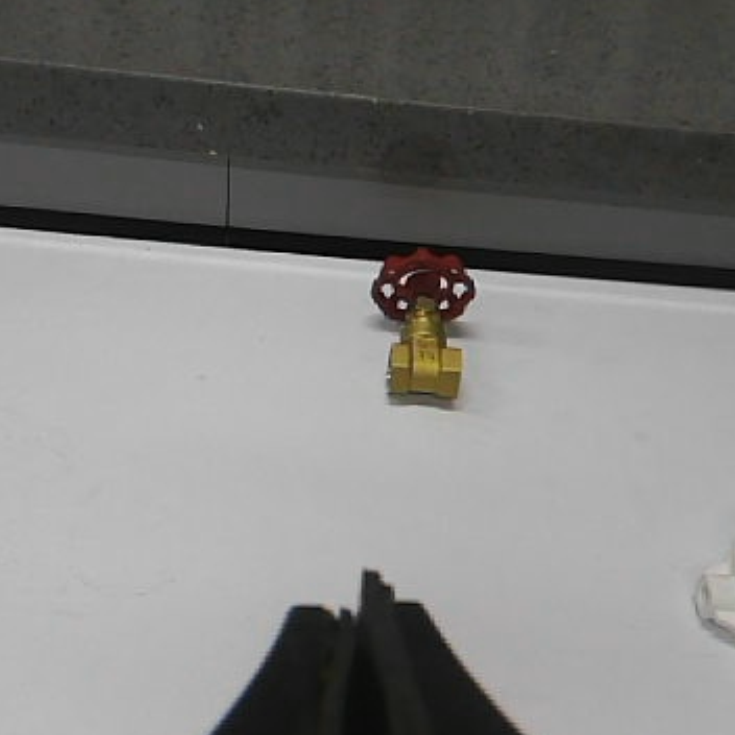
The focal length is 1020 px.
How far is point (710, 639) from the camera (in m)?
0.403
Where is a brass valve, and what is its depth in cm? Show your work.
Pixel: (422, 289)
Endpoints: (416, 391), (427, 251)
Size in the image = sqrt((427 - 416)^2 + (391 - 251)^2) = 140 px
Actual size: about 7.0 cm
Distance from the camera = focal length * actual size / size in the image = 1020 * 7.0 / 140 = 51.0 cm
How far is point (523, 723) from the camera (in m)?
0.367
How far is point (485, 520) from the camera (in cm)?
44.0
